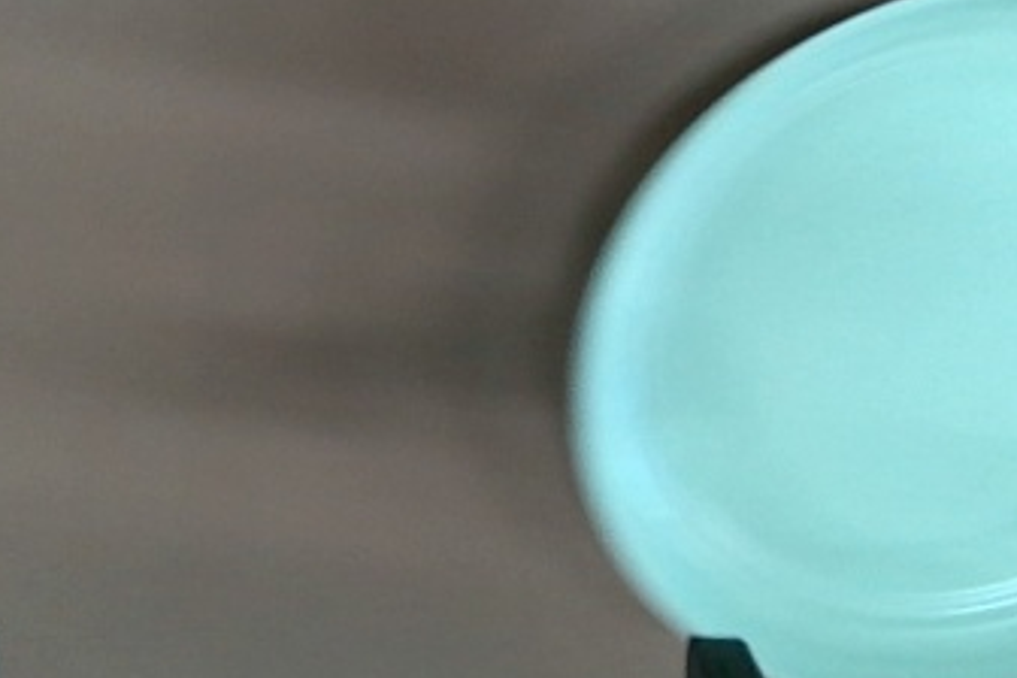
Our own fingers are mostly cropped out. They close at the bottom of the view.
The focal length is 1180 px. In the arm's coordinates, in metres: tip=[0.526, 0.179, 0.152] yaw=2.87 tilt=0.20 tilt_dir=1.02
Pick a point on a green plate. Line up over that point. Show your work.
Green plate: at (997, 337)
Spot straight below the gripper: (414, 285)
Offset right in the picture ~ 0.150 m
Offset up in the picture ~ -0.011 m
Picture right, in the arm's axes = (cos(yaw), sin(yaw)) = (cos(2.87), sin(2.87)) = (-0.963, 0.268)
Picture up, in the arm's axes = (-sin(yaw), cos(yaw)) = (-0.268, -0.963)
Move = offset right * picture right + offset up * picture up = 0.150 * (-0.963, 0.268) + (-0.011) * (-0.268, -0.963) = (-0.142, 0.051) m
Target = tip + move = (0.526, 0.179) + (-0.142, 0.051) = (0.384, 0.230) m
Length of the move = sqrt((-0.142)**2 + 0.051**2) = 0.151 m
Lined up before the move (within 0.02 m)? 0.151 >= 0.02, so no
